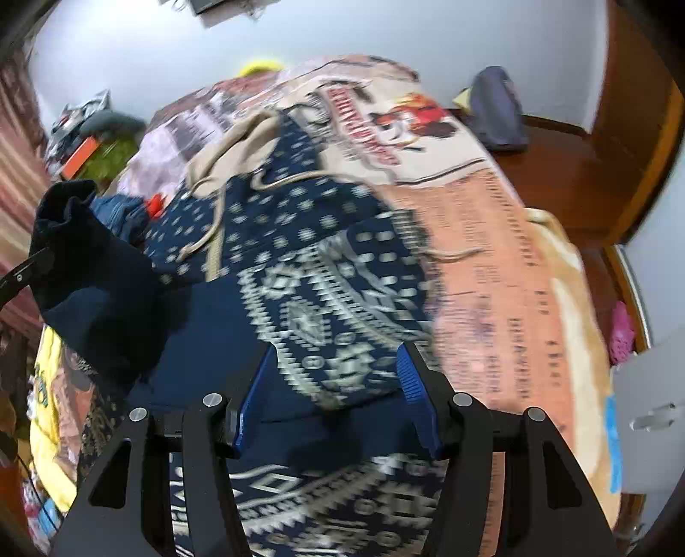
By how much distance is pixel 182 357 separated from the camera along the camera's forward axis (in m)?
0.203

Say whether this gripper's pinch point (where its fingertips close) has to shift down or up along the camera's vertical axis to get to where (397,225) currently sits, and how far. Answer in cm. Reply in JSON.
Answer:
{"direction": "up", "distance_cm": 8.4}

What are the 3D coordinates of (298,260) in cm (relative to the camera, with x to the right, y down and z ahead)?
(-3.2, -2.0, 23.4)

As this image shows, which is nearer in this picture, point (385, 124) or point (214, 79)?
point (385, 124)

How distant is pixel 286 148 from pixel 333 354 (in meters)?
0.264

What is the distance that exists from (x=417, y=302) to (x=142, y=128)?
6.437 feet

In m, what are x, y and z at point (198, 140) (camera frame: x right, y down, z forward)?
(-0.314, -0.332, 0.488)

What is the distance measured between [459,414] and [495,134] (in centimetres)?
136.1

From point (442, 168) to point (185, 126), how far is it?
0.594 metres

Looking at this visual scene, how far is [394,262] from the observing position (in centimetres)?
21.5

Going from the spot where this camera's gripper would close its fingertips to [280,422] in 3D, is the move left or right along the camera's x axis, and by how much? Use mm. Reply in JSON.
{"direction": "left", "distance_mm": 37}

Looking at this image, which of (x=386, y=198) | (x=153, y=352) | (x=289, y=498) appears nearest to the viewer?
(x=289, y=498)

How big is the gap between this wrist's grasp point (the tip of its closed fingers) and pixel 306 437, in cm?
7.0

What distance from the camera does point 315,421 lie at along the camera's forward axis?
15.4 cm

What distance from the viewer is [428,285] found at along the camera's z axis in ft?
0.682

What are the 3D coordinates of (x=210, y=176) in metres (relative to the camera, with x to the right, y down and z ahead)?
(-0.185, -0.160, 0.341)

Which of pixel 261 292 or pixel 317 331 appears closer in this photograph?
pixel 317 331

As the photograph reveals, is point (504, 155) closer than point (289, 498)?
No

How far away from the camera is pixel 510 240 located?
8.01 inches

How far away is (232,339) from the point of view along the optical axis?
208 millimetres

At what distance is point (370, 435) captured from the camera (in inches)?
5.93

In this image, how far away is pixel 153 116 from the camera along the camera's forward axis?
51.8 cm

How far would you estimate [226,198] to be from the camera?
0.261 meters

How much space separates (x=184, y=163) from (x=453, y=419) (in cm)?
65.7

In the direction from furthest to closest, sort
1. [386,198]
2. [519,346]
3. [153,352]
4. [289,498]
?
[386,198] > [153,352] > [519,346] > [289,498]

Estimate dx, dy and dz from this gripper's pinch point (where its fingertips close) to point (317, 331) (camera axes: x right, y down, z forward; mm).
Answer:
(-14, 1, 74)

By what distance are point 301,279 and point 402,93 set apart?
457mm
